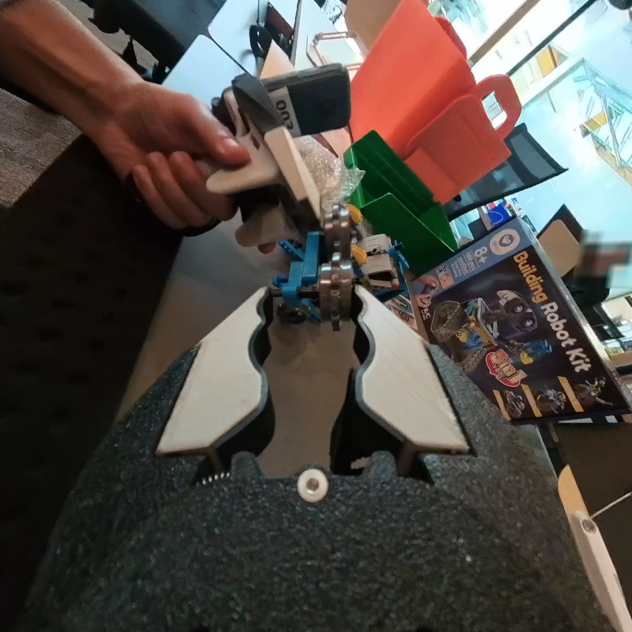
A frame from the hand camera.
### Which object lies further away from the lens, the dark table at x=301, y=393 or the kit box at x=513, y=325?
the kit box

### Which of the two, the spot at pixel x=244, y=411 or the spot at pixel x=10, y=478, is further from the camera?
the spot at pixel x=10, y=478

### distance the spot at pixel x=417, y=384 and the spot at pixel x=244, y=411
Don't use digits.
fifty millimetres

### Please report the distance between the lens and the spot at pixel x=318, y=610. Don't use digits.
thirty-eight millimetres

### Taking the spot at pixel x=417, y=384 as the reference, how far behind it is the spot at pixel x=363, y=23 in depth? Don't use digits.
eight hundred millimetres

### Which is the far one, the spot at pixel x=323, y=29 or the spot at pixel x=317, y=232?
the spot at pixel x=323, y=29

### Compute the norm of the vector from the kit box at x=513, y=325 to the spot at pixel x=317, y=232. Don't use digits.
four hundred twenty-eight millimetres

